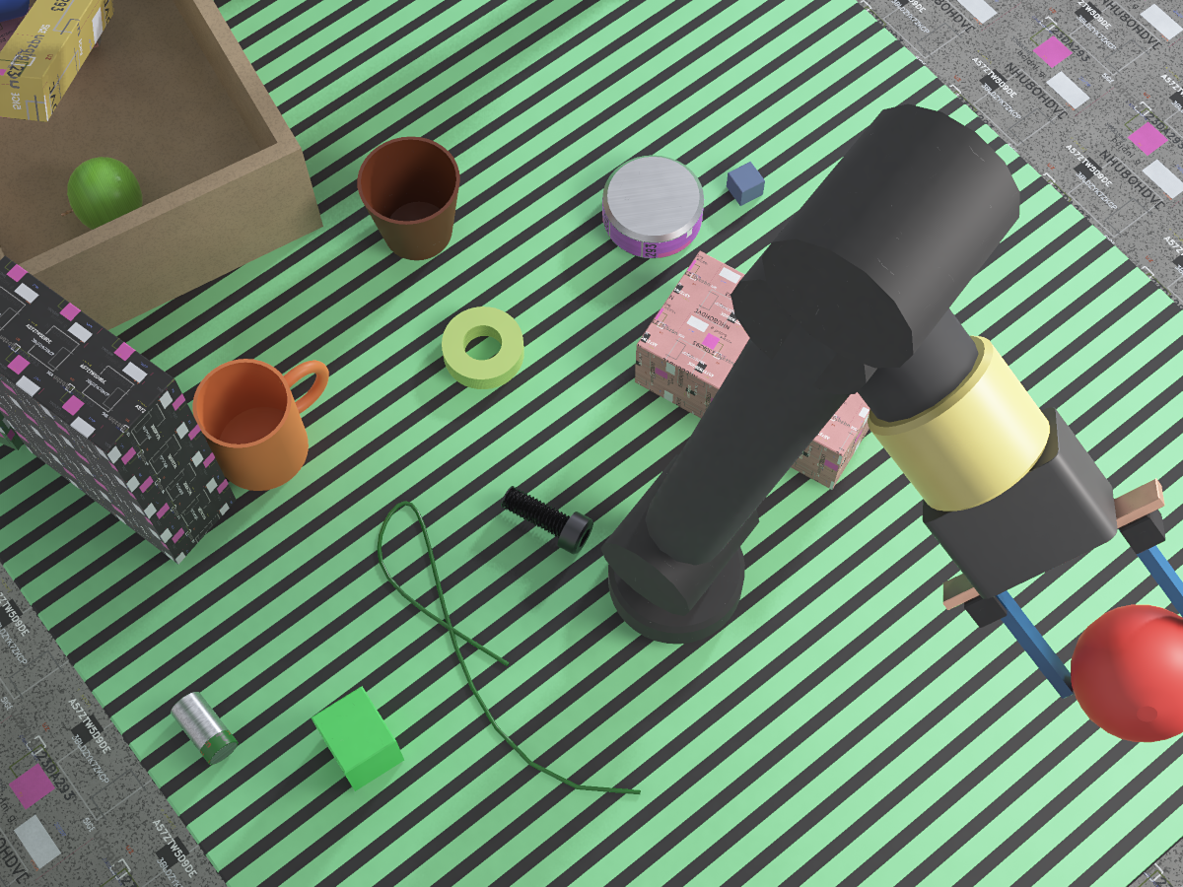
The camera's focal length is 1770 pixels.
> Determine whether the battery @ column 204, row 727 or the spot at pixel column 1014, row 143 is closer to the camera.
The battery @ column 204, row 727
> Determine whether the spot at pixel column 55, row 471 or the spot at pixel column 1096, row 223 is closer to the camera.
The spot at pixel column 55, row 471
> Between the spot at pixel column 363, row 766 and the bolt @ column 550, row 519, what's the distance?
About 0.8 ft
